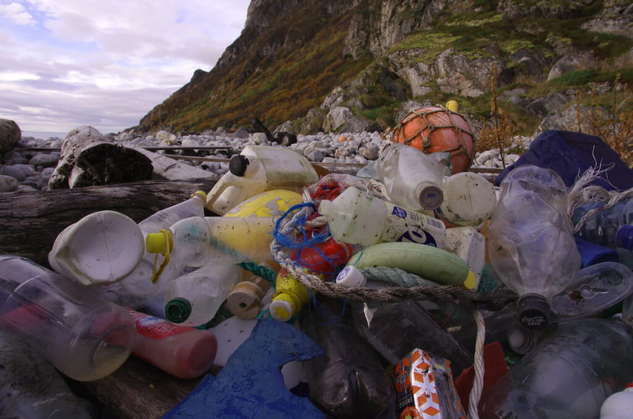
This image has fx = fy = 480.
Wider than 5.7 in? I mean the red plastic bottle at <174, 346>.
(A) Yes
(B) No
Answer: (B)
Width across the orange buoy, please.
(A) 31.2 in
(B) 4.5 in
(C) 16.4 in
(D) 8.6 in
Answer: (D)
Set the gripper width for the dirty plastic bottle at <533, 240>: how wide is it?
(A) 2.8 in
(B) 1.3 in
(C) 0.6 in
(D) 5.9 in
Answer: (D)
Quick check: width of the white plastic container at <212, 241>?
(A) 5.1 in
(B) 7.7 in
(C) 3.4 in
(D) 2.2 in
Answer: (C)
